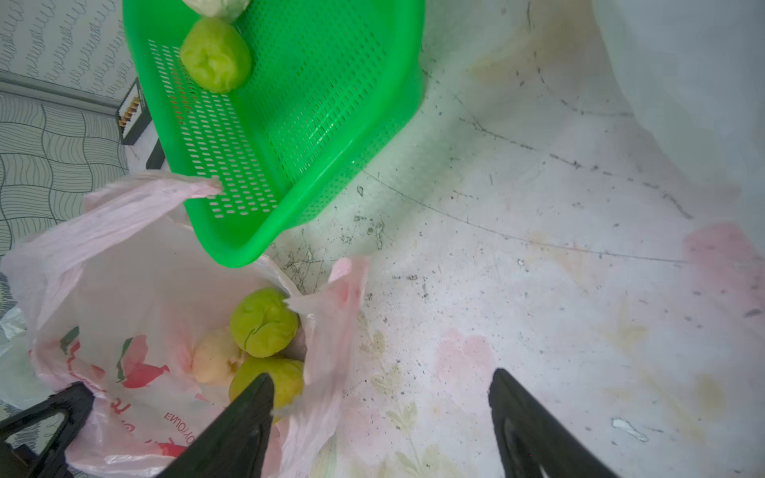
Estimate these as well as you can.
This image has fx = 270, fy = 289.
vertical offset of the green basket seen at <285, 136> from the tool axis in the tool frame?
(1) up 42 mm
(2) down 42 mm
1
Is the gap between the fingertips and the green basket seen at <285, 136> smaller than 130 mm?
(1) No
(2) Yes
1
